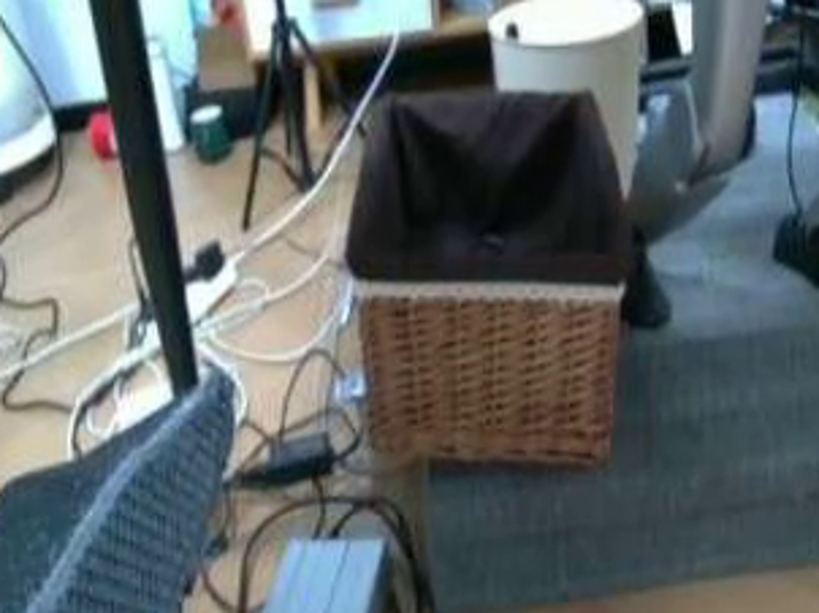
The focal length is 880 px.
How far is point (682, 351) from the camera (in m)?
1.24
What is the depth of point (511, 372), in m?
1.03
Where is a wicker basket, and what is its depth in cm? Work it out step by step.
Location: (489, 307)
Edge pixels: (364, 375), (614, 375)
Size in the image = 614 - 364 = 250 px
Actual size ~ 29.2 cm
Depth = focal length * actual size / size in the image = 880 * 29.2 / 250 = 102.8 cm
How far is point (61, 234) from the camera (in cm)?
204.5
